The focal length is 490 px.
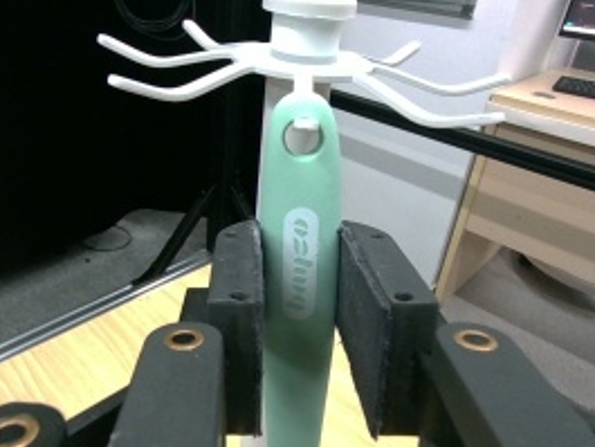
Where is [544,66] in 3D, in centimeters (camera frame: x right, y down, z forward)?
(76.8, -49.1, 159.7)

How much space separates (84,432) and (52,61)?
1479 millimetres

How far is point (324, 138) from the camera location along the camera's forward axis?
0.097m

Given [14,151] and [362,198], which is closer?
[14,151]

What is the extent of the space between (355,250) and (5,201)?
153.9 centimetres

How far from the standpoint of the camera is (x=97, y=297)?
1545 mm

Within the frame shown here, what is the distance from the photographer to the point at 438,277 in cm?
161.5

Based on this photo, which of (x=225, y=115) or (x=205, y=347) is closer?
(x=205, y=347)

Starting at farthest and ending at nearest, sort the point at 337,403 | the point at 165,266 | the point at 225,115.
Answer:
the point at 165,266
the point at 225,115
the point at 337,403

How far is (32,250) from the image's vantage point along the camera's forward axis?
150.6cm

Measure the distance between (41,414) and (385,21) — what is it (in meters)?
1.551

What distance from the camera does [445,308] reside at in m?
1.702

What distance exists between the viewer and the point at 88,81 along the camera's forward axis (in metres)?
1.419

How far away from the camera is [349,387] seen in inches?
22.43

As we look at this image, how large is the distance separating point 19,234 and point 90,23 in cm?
67.3

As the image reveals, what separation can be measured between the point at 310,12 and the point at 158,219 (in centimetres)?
197.0

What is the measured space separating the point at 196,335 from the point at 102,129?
1615 mm

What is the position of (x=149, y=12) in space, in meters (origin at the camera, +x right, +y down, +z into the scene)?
(-0.453, -0.644, 1.459)

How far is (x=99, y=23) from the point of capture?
1.369m

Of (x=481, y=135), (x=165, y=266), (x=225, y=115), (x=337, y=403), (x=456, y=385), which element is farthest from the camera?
(x=165, y=266)

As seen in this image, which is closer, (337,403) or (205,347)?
(205,347)

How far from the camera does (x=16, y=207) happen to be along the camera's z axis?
1.398m

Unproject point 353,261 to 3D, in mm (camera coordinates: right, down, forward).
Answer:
(10, 7, 93)
